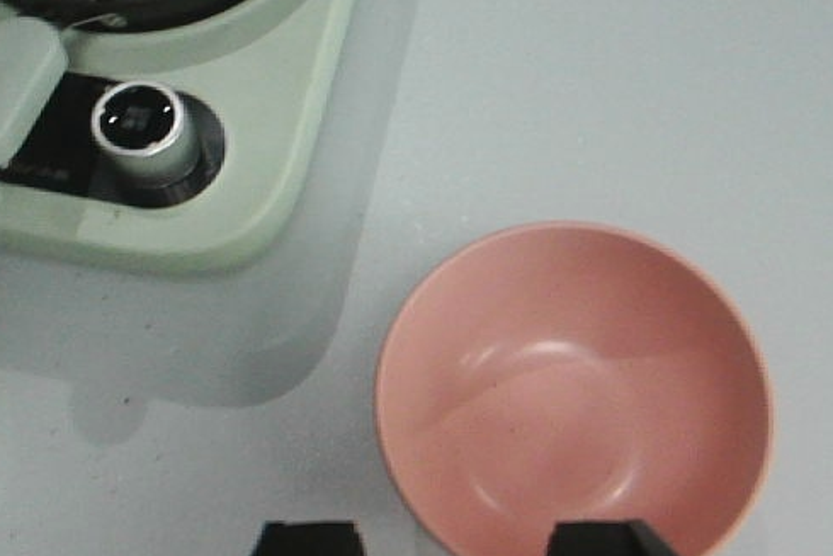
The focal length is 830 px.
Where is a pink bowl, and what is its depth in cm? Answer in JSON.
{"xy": [572, 378], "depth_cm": 33.7}
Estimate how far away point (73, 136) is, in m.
0.311
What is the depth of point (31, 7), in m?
0.320
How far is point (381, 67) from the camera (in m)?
0.396
